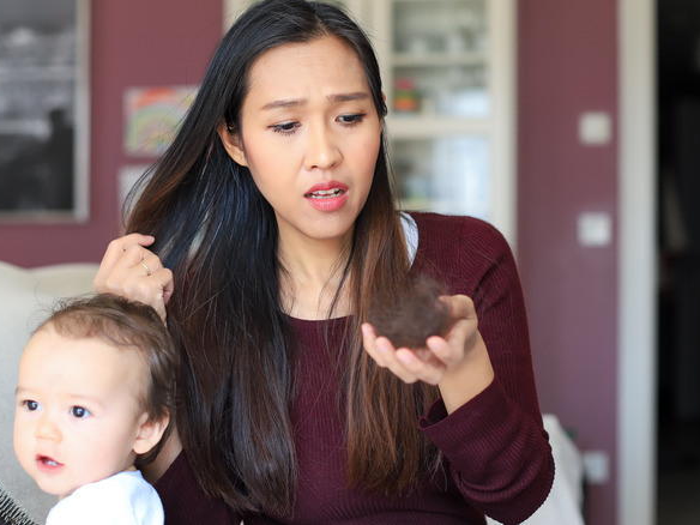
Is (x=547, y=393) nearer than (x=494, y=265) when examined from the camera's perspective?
No

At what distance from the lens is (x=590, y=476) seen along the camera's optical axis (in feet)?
13.1

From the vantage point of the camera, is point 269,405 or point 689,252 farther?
point 689,252

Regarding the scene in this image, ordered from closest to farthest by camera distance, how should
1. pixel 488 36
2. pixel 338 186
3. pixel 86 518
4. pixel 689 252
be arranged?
pixel 86 518, pixel 338 186, pixel 488 36, pixel 689 252

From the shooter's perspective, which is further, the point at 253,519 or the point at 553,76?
the point at 553,76

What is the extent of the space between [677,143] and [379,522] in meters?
7.01

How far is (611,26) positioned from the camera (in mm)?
3972

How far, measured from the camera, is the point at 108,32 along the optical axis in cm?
412

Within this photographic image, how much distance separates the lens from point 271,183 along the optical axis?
4.34ft

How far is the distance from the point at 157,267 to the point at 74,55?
119 inches

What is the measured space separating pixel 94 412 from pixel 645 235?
327cm

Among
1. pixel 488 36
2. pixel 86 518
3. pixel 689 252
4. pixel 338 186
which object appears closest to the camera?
pixel 86 518

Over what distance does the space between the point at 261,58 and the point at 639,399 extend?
3.09m

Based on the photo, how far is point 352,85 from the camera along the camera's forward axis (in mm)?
1306

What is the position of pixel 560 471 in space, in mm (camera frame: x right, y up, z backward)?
(462, -460, -2024)

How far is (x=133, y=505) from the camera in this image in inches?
45.3

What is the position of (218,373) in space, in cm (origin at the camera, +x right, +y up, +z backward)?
(-20, -17, -140)

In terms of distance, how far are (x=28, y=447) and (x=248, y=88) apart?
60cm

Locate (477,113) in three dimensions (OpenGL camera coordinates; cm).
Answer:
(54, 63, -386)

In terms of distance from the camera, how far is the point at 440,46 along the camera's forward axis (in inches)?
156

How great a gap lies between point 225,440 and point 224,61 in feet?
1.89

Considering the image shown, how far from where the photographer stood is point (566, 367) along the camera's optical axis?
13.2 ft

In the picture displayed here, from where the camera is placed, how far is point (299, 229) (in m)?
1.34
